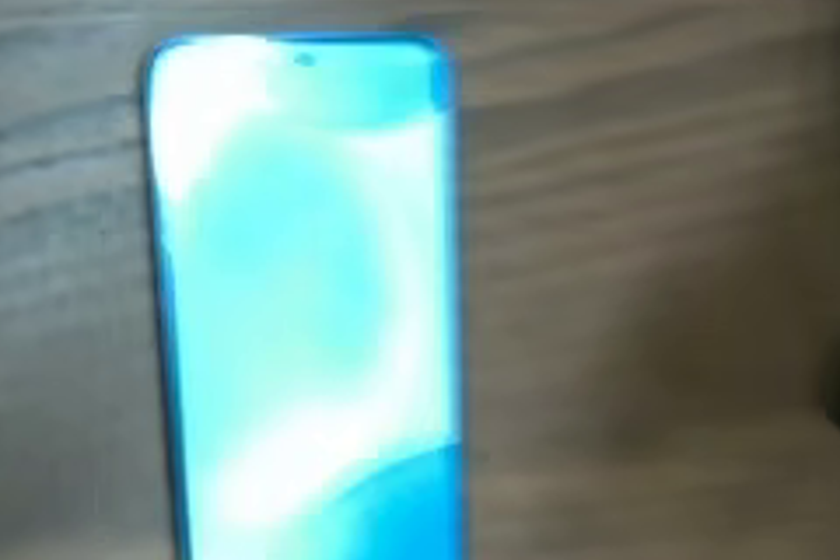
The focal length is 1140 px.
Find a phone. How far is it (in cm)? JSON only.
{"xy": [302, 120], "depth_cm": 27.1}
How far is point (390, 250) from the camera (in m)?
0.282
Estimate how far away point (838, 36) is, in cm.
32.3
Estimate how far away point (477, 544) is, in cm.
31.3
